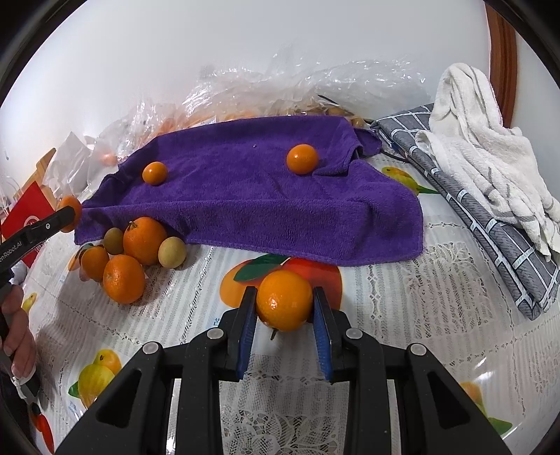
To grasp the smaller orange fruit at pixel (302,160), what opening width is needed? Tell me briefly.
Edge to edge, the smaller orange fruit at pixel (302,160) spans 0.032 m.
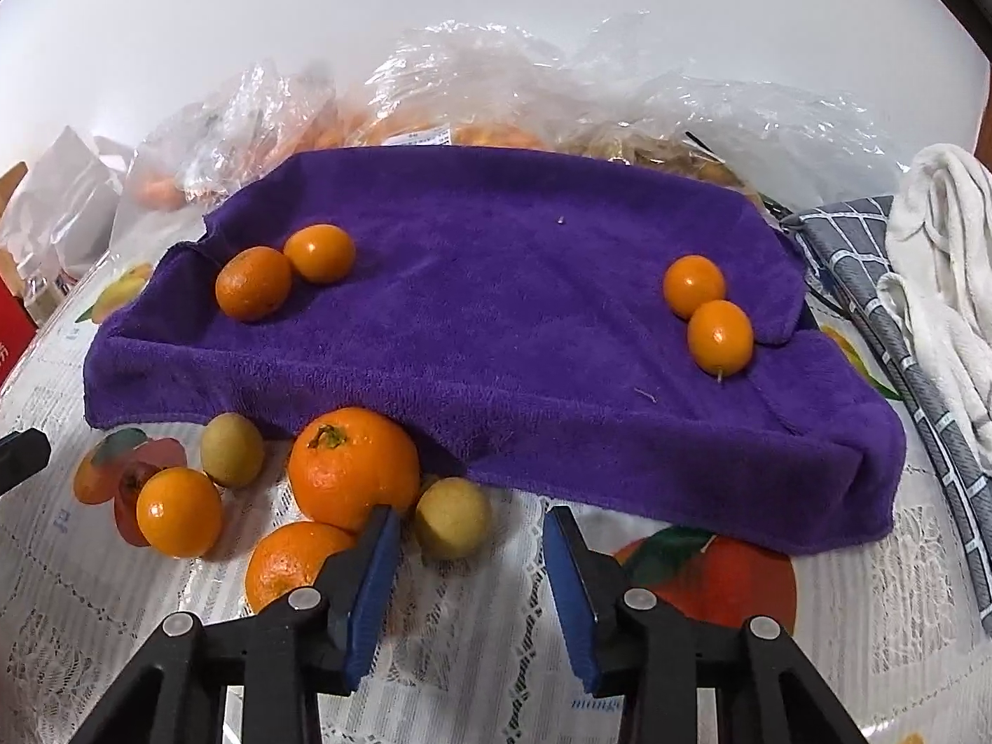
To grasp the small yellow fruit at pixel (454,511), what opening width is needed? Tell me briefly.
Edge to edge, the small yellow fruit at pixel (454,511) spans 0.024 m.
